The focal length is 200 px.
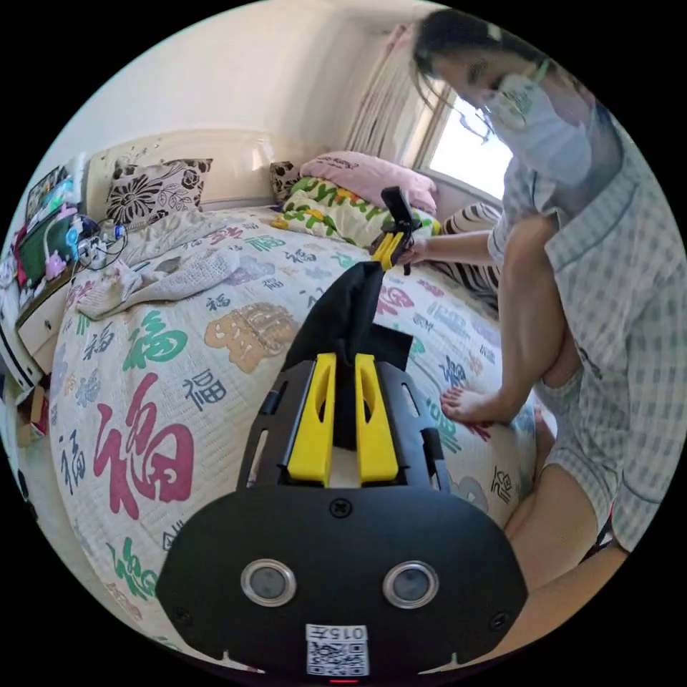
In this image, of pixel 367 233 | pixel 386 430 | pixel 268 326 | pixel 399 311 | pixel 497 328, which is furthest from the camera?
pixel 367 233

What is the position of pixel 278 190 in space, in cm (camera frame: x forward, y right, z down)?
(123.0, -53.4, -125.5)

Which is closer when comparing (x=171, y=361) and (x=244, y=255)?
(x=171, y=361)

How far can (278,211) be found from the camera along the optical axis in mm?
1136

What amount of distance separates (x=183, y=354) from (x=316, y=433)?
37.6 centimetres

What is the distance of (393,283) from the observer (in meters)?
0.693

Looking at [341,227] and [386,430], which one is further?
[341,227]

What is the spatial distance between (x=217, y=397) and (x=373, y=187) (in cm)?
123.3

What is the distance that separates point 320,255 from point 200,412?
0.665 meters

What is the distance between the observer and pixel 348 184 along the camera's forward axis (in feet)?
3.124

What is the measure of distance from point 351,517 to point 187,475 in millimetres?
283

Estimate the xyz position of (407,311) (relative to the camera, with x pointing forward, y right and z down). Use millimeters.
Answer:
(581, 186, -116)

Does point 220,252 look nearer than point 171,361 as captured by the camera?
No

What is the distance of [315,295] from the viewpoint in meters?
0.523

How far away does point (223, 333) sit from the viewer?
1.207 ft

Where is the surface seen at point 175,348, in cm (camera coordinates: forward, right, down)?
(30.7, -33.1, -0.3)

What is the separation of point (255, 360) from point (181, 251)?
0.653m

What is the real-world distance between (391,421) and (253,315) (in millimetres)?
425

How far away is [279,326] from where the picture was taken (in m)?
0.412

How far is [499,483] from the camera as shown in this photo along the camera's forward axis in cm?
27.8

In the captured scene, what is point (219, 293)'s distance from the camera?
0.447m

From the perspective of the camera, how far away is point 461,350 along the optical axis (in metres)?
0.528

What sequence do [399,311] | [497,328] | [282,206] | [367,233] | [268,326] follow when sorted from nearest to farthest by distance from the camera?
[268,326], [399,311], [497,328], [367,233], [282,206]
